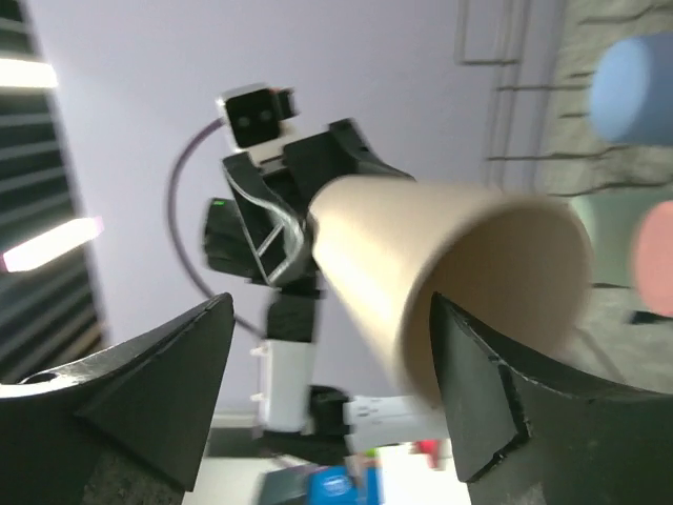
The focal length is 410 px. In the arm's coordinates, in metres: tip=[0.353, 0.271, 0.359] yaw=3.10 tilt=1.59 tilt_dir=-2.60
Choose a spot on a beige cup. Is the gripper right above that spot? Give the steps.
Beige cup: at (398, 241)
Where the gripper would land: (372, 302)
Gap right in the picture ≈ 0.022 m
Gap up in the picture ≈ -0.005 m (measured parallel to the ground, though from here the point appears above the landing spot)
Picture right, in the arm's axes = (cos(yaw), sin(yaw)) = (cos(3.10), sin(3.10)) = (-0.999, 0.042)
Picture up, in the arm's axes = (-sin(yaw), cos(yaw)) = (-0.042, -0.999)
Move = gap right × picture right + gap up × picture up = 0.022 × (-0.999, 0.042) + (-0.005) × (-0.042, -0.999) = (-0.022, 0.006) m
Goal = tip + move = (0.353, 0.271) + (-0.022, 0.006) = (0.331, 0.277) m
Distance to move = √((-0.022)² + 0.006²) = 0.023 m
Lined up (within 0.02 m)? 0.023 ≥ 0.02, so no
